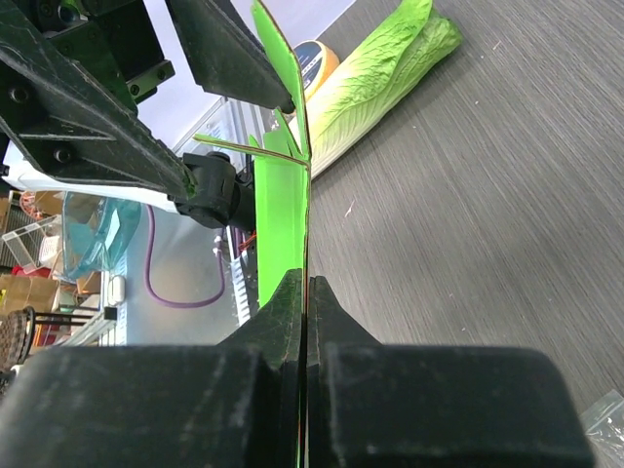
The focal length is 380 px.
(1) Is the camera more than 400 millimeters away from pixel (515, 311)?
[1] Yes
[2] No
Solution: 2
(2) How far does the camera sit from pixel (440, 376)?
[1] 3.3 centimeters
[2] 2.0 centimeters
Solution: 1
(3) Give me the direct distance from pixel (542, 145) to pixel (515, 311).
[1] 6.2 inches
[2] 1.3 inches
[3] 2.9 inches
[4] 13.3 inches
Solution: 1
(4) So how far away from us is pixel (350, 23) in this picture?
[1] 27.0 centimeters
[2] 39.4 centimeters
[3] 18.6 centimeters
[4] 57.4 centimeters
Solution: 4
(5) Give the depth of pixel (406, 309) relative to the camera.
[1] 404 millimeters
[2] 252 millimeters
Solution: 1
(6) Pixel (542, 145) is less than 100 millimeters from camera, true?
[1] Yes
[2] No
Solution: 2
